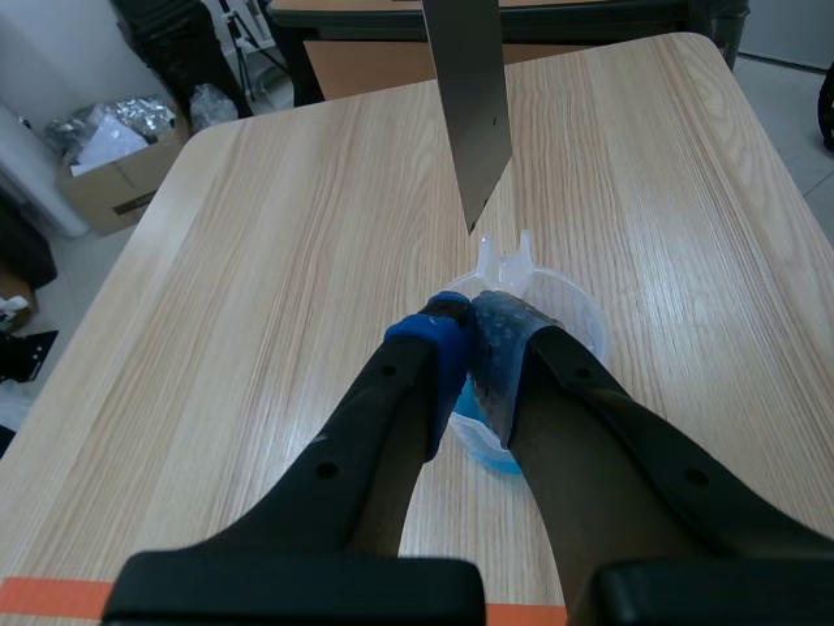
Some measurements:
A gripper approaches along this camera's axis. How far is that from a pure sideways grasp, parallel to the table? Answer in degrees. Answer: 49°.
